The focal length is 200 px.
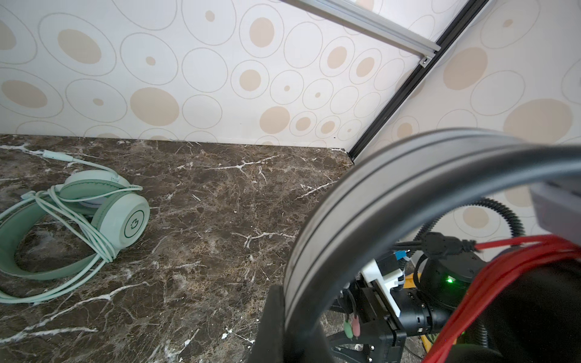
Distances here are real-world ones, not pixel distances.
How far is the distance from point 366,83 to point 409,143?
27.82 inches

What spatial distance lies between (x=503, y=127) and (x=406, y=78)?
313 mm

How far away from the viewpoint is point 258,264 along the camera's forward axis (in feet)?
1.594

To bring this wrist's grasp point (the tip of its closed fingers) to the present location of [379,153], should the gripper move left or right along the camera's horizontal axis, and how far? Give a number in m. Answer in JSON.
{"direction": "right", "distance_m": 0.033}

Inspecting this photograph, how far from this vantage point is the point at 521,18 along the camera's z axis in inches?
19.41

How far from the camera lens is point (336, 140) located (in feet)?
2.840

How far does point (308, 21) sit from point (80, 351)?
2.353 feet

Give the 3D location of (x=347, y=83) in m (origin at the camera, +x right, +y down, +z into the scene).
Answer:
(0.191, -0.295, 0.650)

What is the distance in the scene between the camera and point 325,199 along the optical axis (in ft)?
0.254

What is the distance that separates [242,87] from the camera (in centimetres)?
55.5

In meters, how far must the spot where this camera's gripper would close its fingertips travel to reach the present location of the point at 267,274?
0.419

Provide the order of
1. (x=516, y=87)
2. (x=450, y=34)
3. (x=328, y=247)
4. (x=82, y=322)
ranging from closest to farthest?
(x=328, y=247)
(x=82, y=322)
(x=516, y=87)
(x=450, y=34)

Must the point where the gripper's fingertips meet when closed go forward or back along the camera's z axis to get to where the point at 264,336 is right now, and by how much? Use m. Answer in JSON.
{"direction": "back", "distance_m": 0.031}

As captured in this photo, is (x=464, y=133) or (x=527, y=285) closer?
(x=464, y=133)

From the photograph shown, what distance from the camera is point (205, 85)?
1.706 ft

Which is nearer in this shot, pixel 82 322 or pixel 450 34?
pixel 82 322

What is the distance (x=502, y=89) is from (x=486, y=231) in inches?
13.91

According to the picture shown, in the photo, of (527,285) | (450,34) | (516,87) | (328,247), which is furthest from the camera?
(450,34)

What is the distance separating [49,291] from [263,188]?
1.456 feet

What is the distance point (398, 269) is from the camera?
25.5 cm

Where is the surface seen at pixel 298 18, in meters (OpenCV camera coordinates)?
(0.025, -0.349, 0.465)

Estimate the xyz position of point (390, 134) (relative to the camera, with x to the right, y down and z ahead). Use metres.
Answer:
(0.405, -0.175, 0.802)

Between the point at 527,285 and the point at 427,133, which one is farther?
the point at 527,285

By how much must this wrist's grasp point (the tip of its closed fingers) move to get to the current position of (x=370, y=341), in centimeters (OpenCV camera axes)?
(10.0, 12.8, 15.0)

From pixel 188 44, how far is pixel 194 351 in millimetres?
565

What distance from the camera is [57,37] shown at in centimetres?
36.6

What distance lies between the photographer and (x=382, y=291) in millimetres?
274
